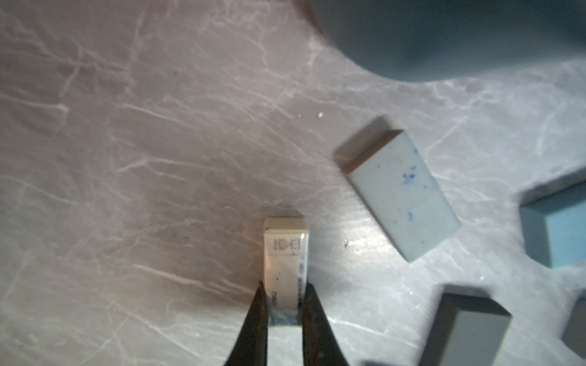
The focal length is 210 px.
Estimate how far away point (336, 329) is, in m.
0.101
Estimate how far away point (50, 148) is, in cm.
8.3
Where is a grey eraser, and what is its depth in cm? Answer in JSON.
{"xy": [471, 323], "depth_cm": 8.9}
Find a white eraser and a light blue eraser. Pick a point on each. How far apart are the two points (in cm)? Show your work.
White eraser: at (285, 230), depth ~ 8.0 cm
Light blue eraser: at (389, 176), depth ~ 7.5 cm
Difference across the image ~ 4.3 cm
Depth difference = 8.0 - 7.5 = 0.5 cm
Distance = sqrt(difference across the image**2 + depth difference**2) = sqrt(4.3**2 + 0.5**2) = 4.3 cm
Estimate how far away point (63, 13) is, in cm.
7.3
